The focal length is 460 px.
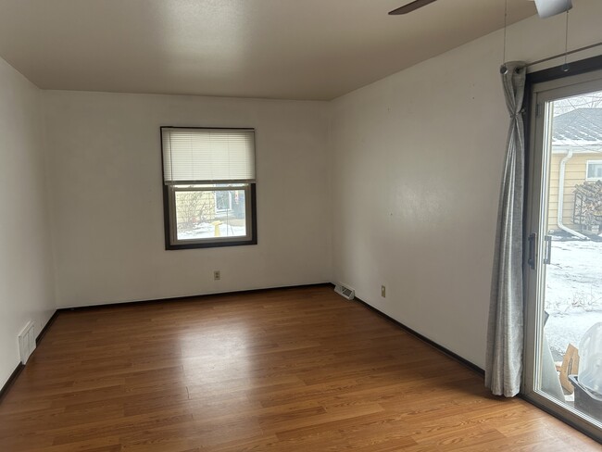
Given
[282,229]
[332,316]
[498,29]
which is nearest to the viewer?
[498,29]

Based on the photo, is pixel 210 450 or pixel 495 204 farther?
pixel 495 204

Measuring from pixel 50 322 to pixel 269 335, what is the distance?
2333mm

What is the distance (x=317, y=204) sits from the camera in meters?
6.05

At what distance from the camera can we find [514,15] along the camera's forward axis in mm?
2807

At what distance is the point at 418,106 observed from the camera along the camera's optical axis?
4035mm

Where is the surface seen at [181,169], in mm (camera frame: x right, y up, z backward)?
(-1407, 657, -5418)

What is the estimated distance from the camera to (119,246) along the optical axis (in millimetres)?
5305

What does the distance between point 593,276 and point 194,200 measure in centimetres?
420

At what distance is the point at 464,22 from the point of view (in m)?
2.94

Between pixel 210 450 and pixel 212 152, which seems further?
pixel 212 152

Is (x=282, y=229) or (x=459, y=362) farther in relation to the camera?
(x=282, y=229)

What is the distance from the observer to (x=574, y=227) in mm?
2688

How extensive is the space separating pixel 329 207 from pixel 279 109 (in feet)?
4.62

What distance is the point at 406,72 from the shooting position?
4184 mm

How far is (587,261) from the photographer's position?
261 centimetres

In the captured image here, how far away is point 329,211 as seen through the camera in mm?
6074

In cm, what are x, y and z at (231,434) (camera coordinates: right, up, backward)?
(-41, -122, -270)

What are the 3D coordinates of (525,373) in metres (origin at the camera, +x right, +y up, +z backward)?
(1.48, -0.97, -3.04)

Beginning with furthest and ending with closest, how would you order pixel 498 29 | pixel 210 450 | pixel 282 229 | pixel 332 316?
pixel 282 229 → pixel 332 316 → pixel 498 29 → pixel 210 450

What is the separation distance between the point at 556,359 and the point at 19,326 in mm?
3920

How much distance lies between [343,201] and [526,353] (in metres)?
3.02

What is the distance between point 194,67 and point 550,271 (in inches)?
126
